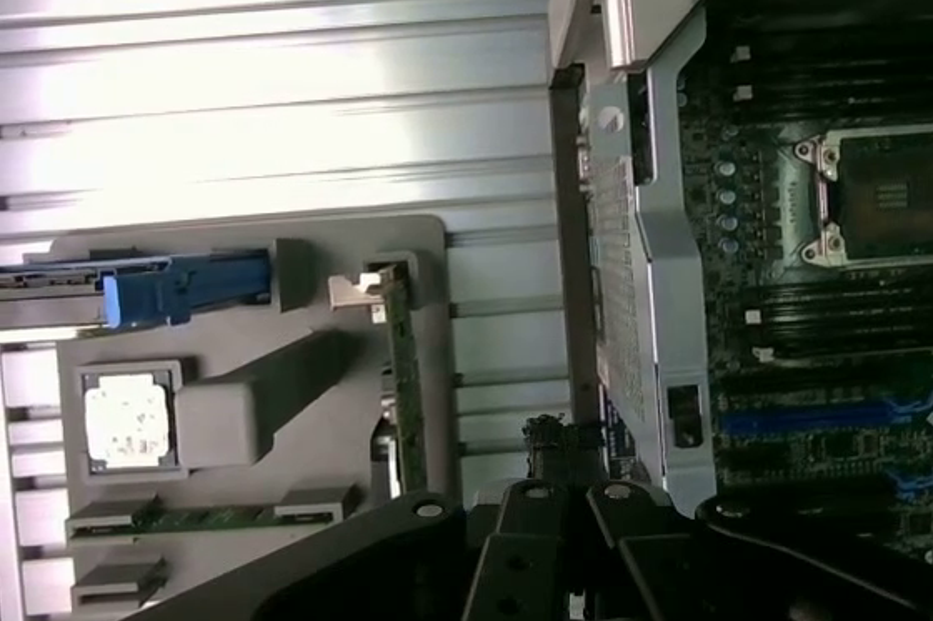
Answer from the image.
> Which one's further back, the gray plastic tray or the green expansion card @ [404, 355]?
gray plastic tray
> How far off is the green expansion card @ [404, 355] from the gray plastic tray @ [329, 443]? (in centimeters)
10
